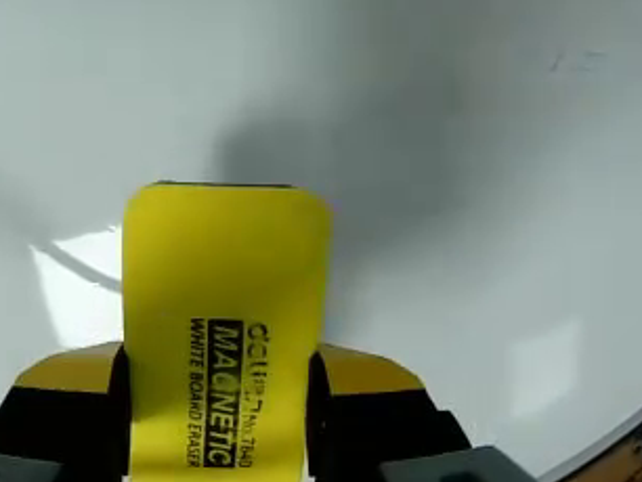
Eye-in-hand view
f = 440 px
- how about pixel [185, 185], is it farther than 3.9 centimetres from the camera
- yes
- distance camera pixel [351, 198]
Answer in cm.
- approximately 18.4 centimetres
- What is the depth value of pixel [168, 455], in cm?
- approximately 9.5 centimetres
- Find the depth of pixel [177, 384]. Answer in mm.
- approximately 95 millimetres
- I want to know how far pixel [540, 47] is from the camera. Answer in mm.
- approximately 191 millimetres
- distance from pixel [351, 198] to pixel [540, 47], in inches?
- approximately 5.0 inches
